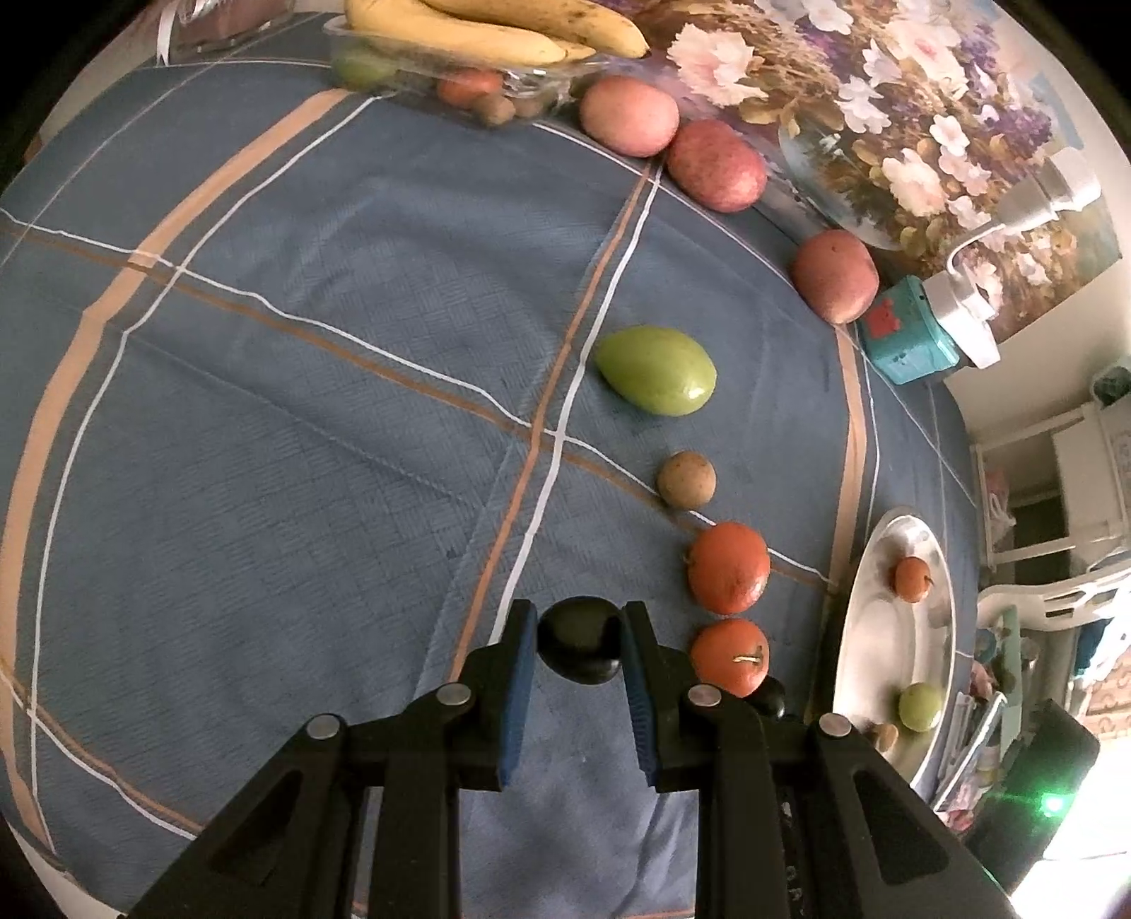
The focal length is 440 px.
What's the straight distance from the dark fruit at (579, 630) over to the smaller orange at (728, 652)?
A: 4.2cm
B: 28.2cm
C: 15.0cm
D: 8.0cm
D
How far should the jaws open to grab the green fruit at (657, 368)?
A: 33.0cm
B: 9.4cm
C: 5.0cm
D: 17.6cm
C
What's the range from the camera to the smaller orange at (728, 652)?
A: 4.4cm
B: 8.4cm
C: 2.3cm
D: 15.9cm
D
